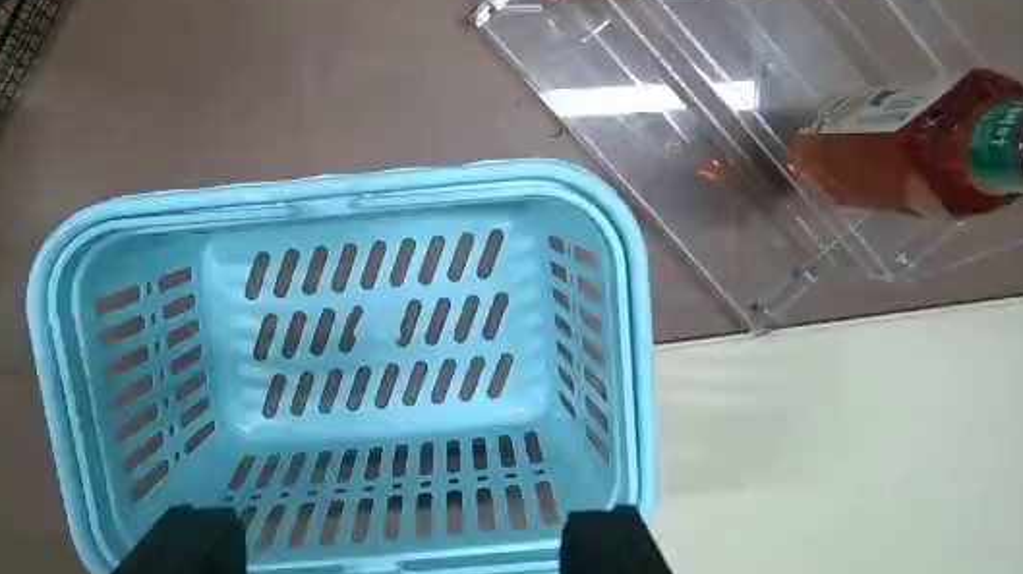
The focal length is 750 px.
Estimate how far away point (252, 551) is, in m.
0.441
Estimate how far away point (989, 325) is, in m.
0.564
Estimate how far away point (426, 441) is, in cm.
56.0
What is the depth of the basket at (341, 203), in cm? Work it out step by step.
Physical size ~ 32.1 cm
Edges: (44, 416), (653, 363)
Apparent size = sqrt((653 - 44)**2 + (416 - 363)**2) = 611 px
Depth = focal length * physical size / apparent size = 750 * 32.1 / 611 = 39.4 cm
